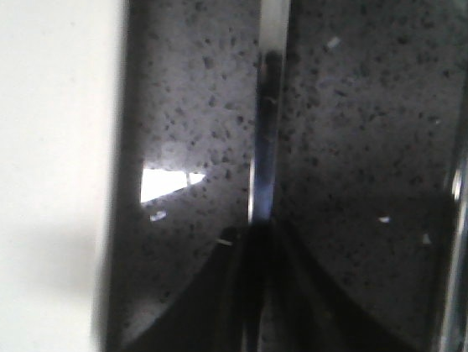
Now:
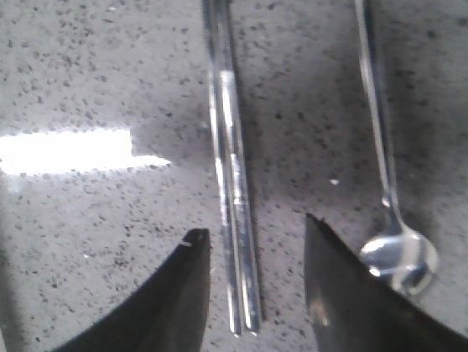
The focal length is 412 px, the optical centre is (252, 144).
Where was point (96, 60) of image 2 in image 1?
[312, 137]
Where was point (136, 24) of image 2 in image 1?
[373, 102]
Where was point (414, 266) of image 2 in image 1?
out of view
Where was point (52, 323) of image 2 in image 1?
out of view
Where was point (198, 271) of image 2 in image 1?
on the gripper
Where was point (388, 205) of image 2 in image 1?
out of view
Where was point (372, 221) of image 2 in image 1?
out of view
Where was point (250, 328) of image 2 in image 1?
out of view
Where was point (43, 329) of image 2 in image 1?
out of view
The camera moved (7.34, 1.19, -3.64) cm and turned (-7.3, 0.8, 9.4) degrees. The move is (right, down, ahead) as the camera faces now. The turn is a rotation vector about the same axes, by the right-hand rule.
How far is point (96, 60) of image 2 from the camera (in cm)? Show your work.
Same point in image 1: (312, 137)
Lens distortion: small
Without the rotation = (312, 137) rotated by (7.3, -0.8, -9.4) degrees = (301, 75)
Shift in x = 301 - 96 = 205 px
Pixels from centre = 301 - 252 = 49 px
Depth = (focal length * move right - pixels from centre * move ahead) / shift = (412 * 7.34 - 49 * (-3.64)) / 205 = (3024.08 - (-178.36)) / 205 = 3202.44 / 205 = 15.6 cm
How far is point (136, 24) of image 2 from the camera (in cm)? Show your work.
Same point in image 1: (373, 102)
Lens distortion: small
Without the rotation = (373, 102) rotated by (7.3, -0.8, -9.4) degrees = (357, 29)
Shift in x = 357 - 136 = 221 px
Pixels from centre = 357 - 252 = 105 px
Depth = (focal length * move right - pixels from centre * move ahead) / shift = (412 * 7.34 - 105 * (-3.64)) / 221 = (3024.08 - (-382.2)) / 221 = 3406.28 / 221 = 15.4 cm
